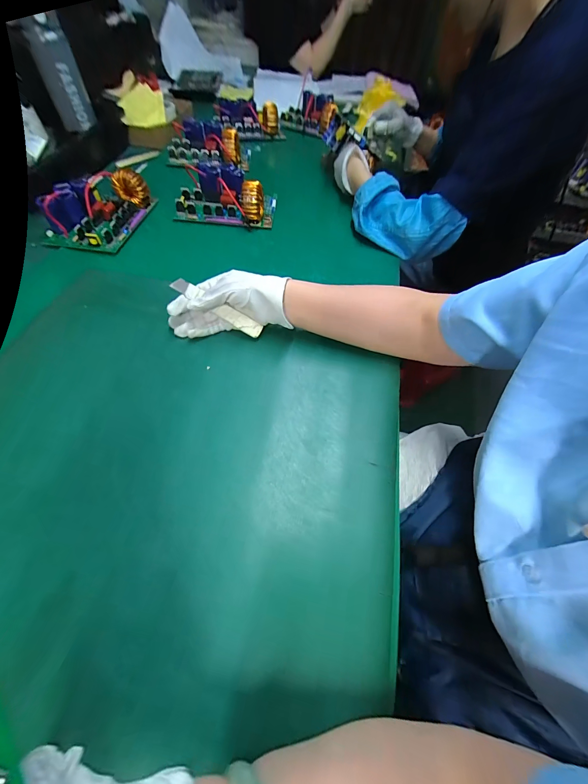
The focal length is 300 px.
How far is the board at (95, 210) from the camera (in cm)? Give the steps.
Endpoints: (37, 203), (154, 203)
Actual size ≈ 21.3 cm
Size in pixels = 154 - 37 = 117 px
Depth = focal length * actual size / size in pixels = 300 * 21.3 / 117 = 54.6 cm
